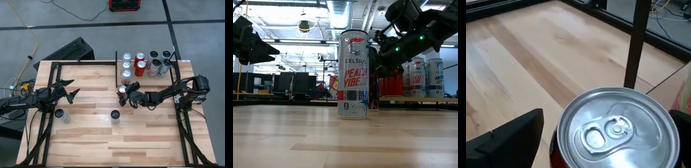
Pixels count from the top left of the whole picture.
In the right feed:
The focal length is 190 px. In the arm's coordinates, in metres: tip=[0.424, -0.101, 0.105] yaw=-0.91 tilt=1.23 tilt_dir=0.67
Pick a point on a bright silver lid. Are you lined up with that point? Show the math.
Bright silver lid: pixel (617, 136)
Where the gripper would land if lowered straight down: (607, 116)
Offset right in the picture ≈ 0.003 m
Offset up in the picture ≈ -0.021 m
Picture right, in the arm's axes = (cos(yaw), sin(yaw)) = (cos(-0.91), sin(-0.91)) = (0.614, -0.790)
Picture up, in the arm's axes = (-sin(yaw), cos(yaw)) = (0.790, 0.614)
Move = offset right × picture right + offset up × picture up = 0.003 × (0.614, -0.790) + (-0.021) × (0.790, 0.614) = (-0.015, -0.015) m
New position = tip + move = (0.424, -0.101) + (-0.015, -0.015) = (0.409, -0.116) m
Distance to move = √((-0.015)² + (-0.015)²) = 0.021 m
Lined up (within 0.02 m)? 0.021 ≥ 0.02, so no
